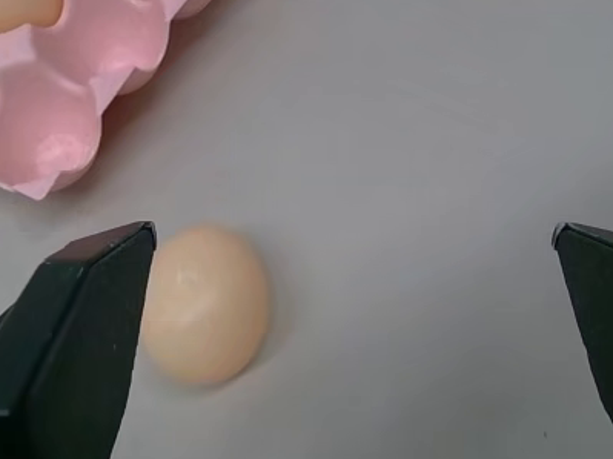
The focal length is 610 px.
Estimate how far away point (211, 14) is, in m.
0.261
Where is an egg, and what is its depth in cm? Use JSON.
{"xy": [208, 301], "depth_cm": 16.5}
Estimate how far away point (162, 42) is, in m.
0.221
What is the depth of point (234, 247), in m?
0.176
